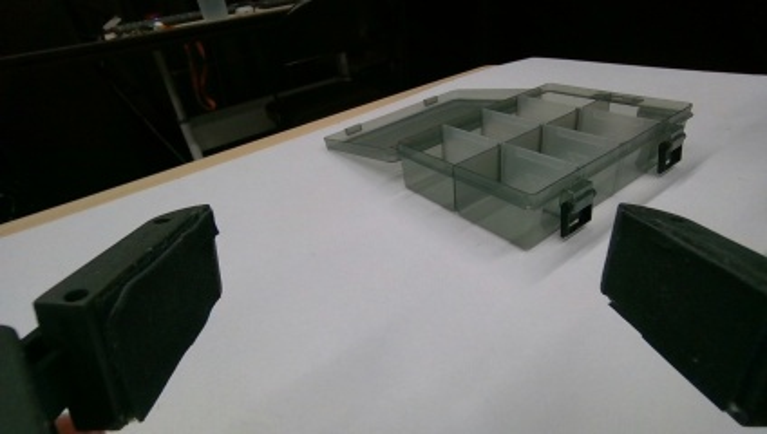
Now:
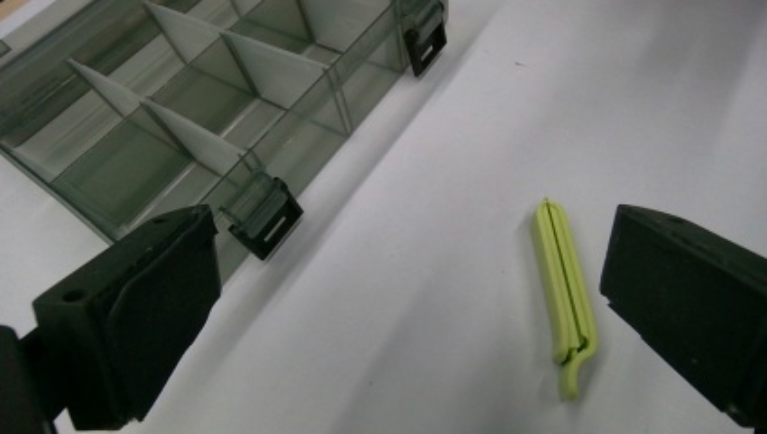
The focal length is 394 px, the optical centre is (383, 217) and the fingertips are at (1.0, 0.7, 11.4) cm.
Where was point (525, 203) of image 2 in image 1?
out of view
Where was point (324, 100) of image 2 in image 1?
[615, 161]
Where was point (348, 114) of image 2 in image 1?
[617, 180]
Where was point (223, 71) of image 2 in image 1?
[531, 145]
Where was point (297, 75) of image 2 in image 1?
[589, 150]
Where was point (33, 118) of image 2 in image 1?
[424, 142]
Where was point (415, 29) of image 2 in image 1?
[669, 141]
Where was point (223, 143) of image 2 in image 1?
[563, 162]
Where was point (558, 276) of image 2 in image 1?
out of view
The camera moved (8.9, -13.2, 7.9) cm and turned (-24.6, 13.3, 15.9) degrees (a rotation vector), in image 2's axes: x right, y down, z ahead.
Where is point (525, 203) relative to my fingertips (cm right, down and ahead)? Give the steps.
Same point in image 1: out of view, so can't triangulate
Depth by eye ~ 15.9 cm
Right of the camera = (x - centre x) * depth / focal length = (525 - 383) * 15.9 / 394 = 5.7 cm
Down from the camera = (y - centre y) * depth / focal length = (203 - 217) * 15.9 / 394 = -0.6 cm
From the fingertips = (right, down, depth) - fingertips = (5.7, -0.6, 15.9) - (1.0, 0.7, 11.4) = (4.7, -1.3, 4.5) cm
Between the fingers? no
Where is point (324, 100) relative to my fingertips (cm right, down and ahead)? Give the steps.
Same point in image 1: (615, 161)
Lens distortion: small
Corrected for the turn = (615, 161) rotated by (24.6, -13.3, -15.9) degrees = (487, -77)
Shift in y = -77 - 100 = -177 px
Pixels from centre = -77 - 217 = -294 px
Depth = (focal length * move down - pixels from centre * move ahead) / shift = (394 * (-13.2) - (-294) * 7.9) / (-177) = (-5200.8 - (-2322.6)) / (-177) = -2878.2 / (-177) = 16.3 cm
Right of the camera = (x - centre x) * depth / focal length = (324 - 383) * 16.3 / 394 = -2.4 cm
Down from the camera = (y - centre y) * depth / focal length = (100 - 217) * 16.3 / 394 = -4.8 cm
From the fingertips = (right, down, depth) - fingertips = (-2.4, -4.8, 16.3) - (1.0, 0.7, 11.4) = (-3.4, -5.5, 4.9) cm
Between the fingers? no
